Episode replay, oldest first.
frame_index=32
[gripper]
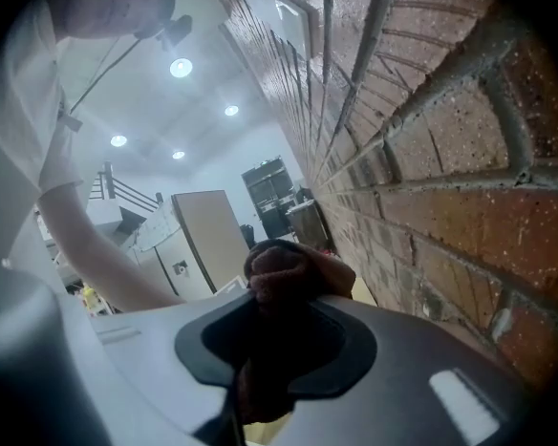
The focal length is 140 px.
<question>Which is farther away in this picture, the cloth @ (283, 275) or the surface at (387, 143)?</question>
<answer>surface at (387, 143)</answer>
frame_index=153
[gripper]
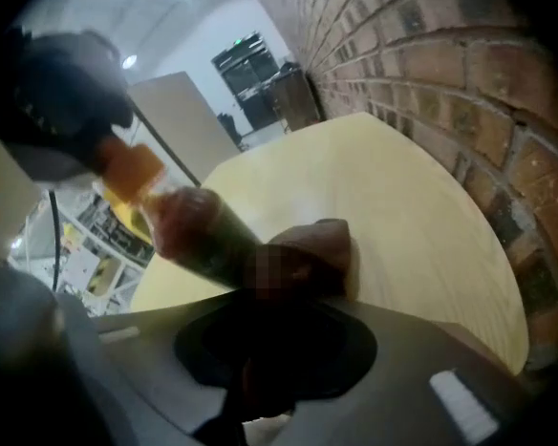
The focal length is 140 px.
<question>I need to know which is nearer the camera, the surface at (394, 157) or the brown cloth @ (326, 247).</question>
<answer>brown cloth @ (326, 247)</answer>
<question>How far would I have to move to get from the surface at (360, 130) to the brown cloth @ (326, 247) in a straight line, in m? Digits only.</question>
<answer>0.34</answer>
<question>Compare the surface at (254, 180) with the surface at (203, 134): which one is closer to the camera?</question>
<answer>surface at (254, 180)</answer>
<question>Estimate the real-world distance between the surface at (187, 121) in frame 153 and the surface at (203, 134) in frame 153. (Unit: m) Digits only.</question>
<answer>0.24</answer>
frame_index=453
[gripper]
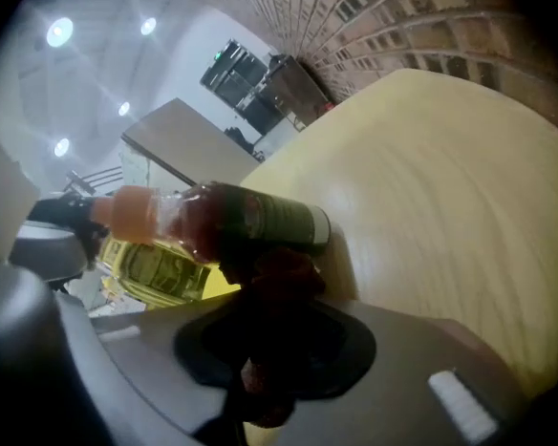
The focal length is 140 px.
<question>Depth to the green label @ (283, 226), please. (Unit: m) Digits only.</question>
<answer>0.11</answer>
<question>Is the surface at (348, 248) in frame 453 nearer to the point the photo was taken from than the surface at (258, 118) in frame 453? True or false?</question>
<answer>true</answer>
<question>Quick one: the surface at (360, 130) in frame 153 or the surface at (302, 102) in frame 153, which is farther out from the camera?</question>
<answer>surface at (302, 102) in frame 153</answer>
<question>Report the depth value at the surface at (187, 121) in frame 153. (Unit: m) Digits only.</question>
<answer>1.25</answer>
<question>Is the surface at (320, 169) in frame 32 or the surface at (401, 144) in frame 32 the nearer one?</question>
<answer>surface at (401, 144) in frame 32</answer>
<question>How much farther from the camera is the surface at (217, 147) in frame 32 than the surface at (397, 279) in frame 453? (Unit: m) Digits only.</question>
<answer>4.83</answer>
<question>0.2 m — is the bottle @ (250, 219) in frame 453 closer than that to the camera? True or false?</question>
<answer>true</answer>
